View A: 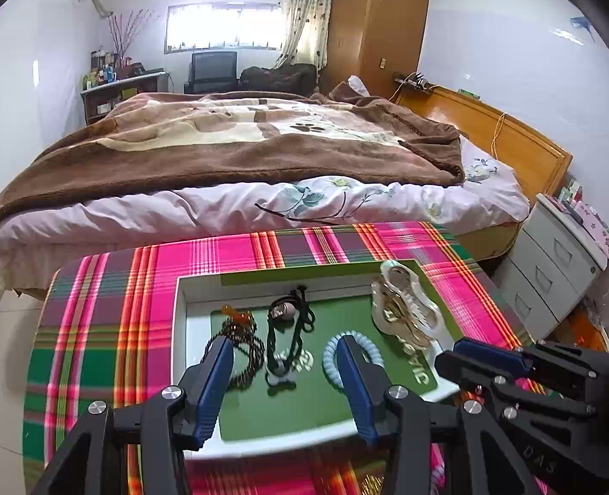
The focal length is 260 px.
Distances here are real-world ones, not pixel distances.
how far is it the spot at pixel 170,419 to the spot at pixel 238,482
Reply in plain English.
Taking depth into account, the spot at pixel 170,419 and the spot at pixel 238,482 are 0.120 m apart.
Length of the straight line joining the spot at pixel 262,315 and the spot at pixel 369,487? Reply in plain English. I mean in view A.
distance from the spot at pixel 262,315 to the spot at pixel 369,487 is roughly 0.171 m
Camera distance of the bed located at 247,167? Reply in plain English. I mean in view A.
The distance between the lens and the bed located at 247,167 is 0.576 m.
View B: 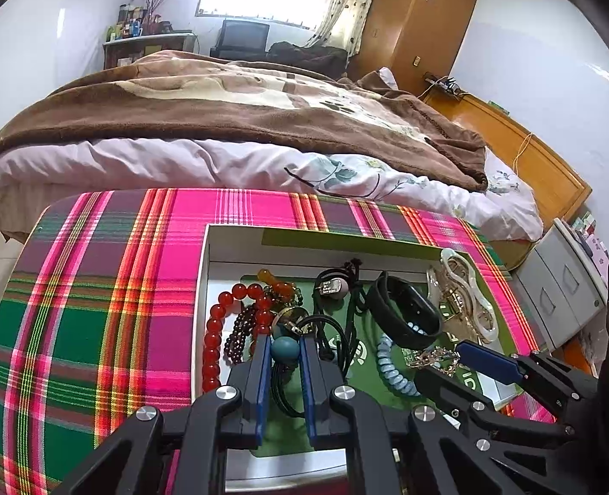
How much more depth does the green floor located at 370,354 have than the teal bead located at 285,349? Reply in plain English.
The depth of the green floor located at 370,354 exceeds that of the teal bead located at 285,349 by 0.056 m.
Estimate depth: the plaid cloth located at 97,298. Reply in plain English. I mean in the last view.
The scene depth at the plaid cloth located at 97,298 is 0.130 m.
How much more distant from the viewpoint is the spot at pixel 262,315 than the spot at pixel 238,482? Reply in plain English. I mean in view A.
The camera's distance to the spot at pixel 262,315 is greater than its distance to the spot at pixel 238,482 by 0.111 m.
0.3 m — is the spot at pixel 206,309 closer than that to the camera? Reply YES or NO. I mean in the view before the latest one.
YES
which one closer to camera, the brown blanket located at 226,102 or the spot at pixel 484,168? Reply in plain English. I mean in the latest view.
Between the brown blanket located at 226,102 and the spot at pixel 484,168, the one that comes first in depth is the brown blanket located at 226,102.
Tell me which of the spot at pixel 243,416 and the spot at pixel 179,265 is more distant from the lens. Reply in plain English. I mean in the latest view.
Of the two, the spot at pixel 243,416 and the spot at pixel 179,265, the farther is the spot at pixel 179,265.
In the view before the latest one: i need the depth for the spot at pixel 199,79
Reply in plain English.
The distance from the camera to the spot at pixel 199,79 is 1.911 m.
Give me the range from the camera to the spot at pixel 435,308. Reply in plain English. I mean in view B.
The spot at pixel 435,308 has a depth from the camera of 0.177 m.
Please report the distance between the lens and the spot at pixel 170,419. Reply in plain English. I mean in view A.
Measured from the camera, the spot at pixel 170,419 is 0.056 m away.
